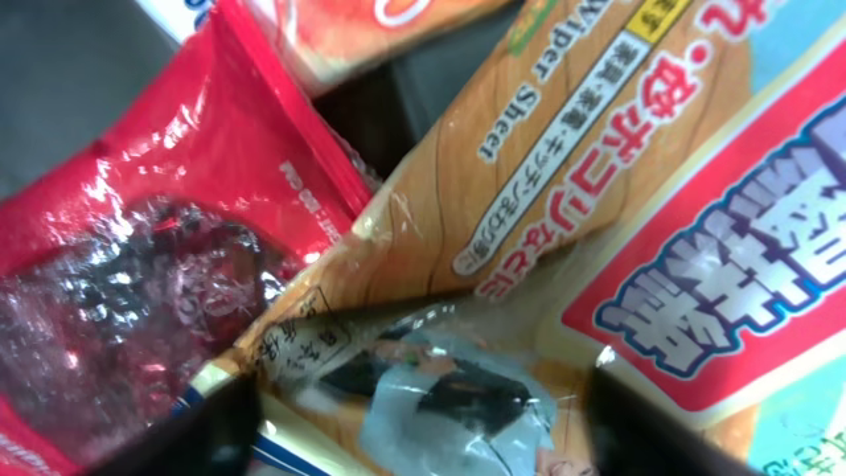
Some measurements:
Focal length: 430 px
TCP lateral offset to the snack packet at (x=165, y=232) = Left: 5.6 centimetres.
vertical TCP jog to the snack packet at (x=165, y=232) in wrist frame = Up: 3.3 centimetres.
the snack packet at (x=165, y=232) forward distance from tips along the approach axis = 1.4 centimetres.
